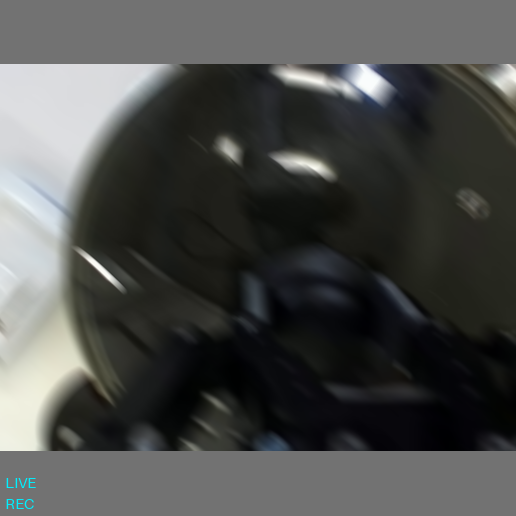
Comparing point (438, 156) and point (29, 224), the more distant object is point (29, 224).
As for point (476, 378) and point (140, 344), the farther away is point (140, 344).
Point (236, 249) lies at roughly 214 millimetres from the camera.
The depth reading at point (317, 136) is 201 millimetres.
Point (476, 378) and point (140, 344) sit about 171 millimetres from each other.
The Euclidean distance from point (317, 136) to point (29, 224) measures 239 millimetres.
